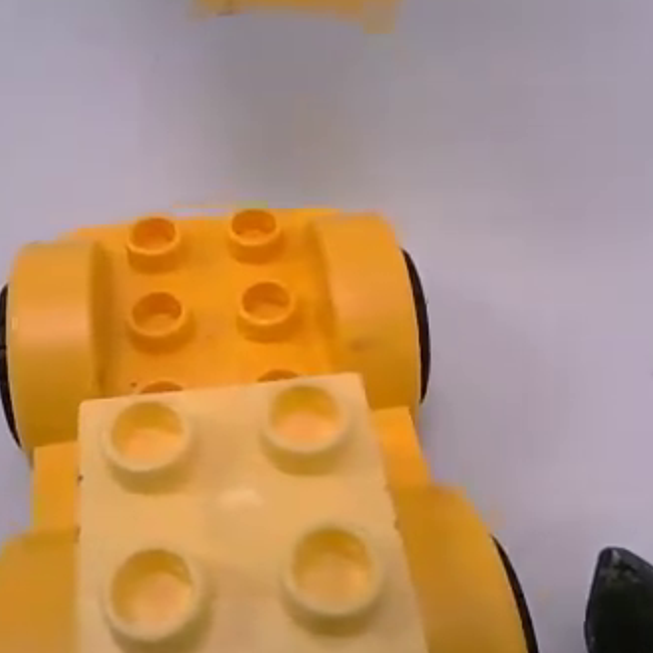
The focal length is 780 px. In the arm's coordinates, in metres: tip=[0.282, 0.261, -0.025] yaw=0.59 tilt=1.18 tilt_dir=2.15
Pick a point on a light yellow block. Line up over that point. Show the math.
Light yellow block: pixel (239, 600)
Where the gripper would land: (276, 598)
Gap right in the picture ≈ -0.004 m
Gap up in the picture ≈ -0.009 m
Picture right, in the arm's axes = (cos(yaw), sin(yaw)) = (cos(0.59), sin(0.59)) = (0.831, 0.556)
Picture up, in the arm's axes = (-sin(yaw), cos(yaw)) = (-0.556, 0.831)
Move = gap right · picture right + gap up · picture up = -0.004 · (0.831, 0.556) + (-0.009) · (-0.556, 0.831) = (0.002, -0.010) m
Goal = tip + move = (0.282, 0.261) + (0.002, -0.010) = (0.284, 0.251) m
Distance to move = √(0.002² + (-0.010)²) = 0.010 m
Lined up already (within 0.02 m)? 0.010 < 0.02, so yes
